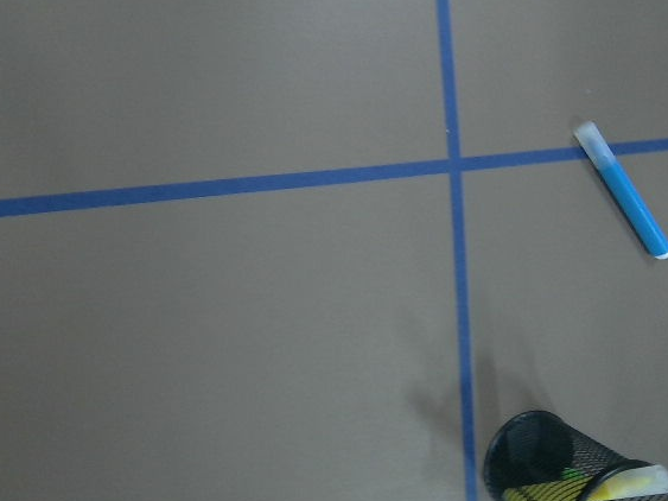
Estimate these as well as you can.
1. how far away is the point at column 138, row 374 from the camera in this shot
33.5 centimeters.
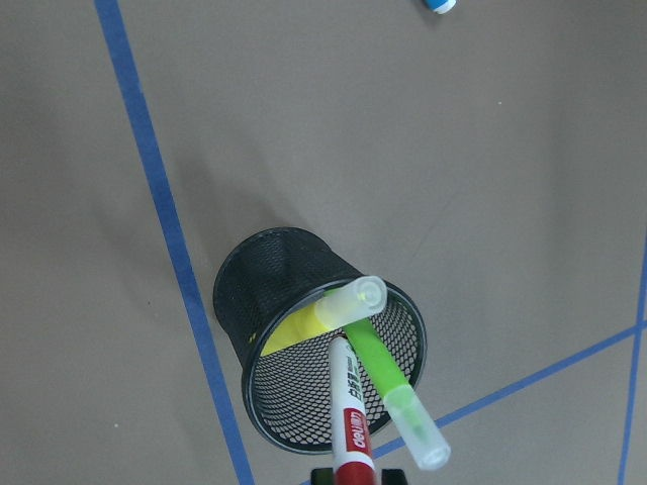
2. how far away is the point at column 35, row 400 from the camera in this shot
25.8 centimeters.
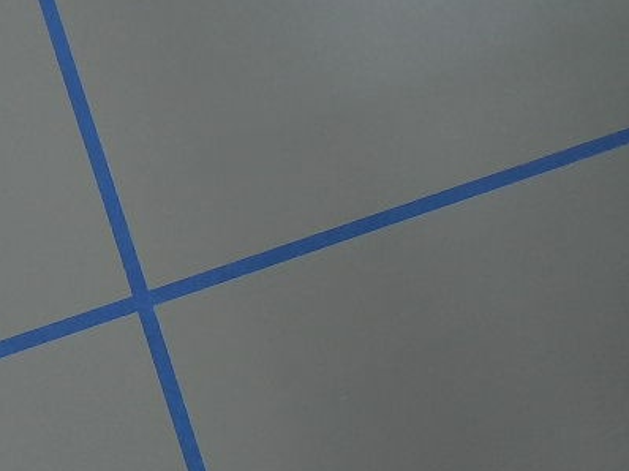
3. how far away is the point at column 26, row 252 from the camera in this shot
45.5 centimeters.
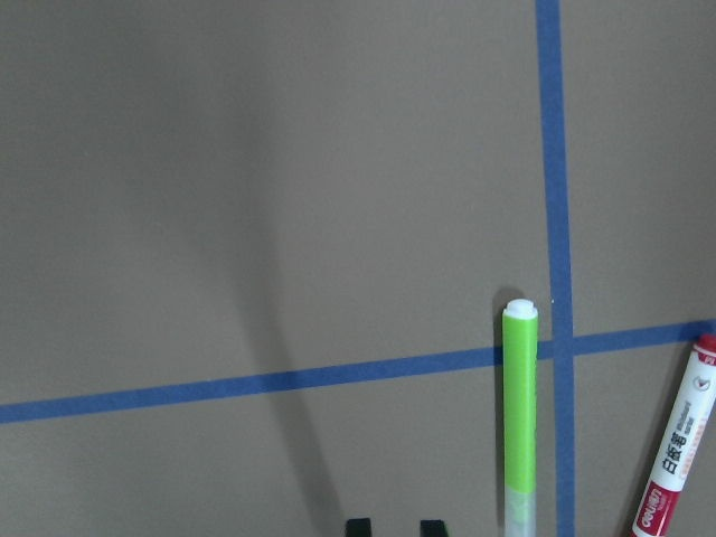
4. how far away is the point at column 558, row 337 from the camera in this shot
25.2 centimeters.
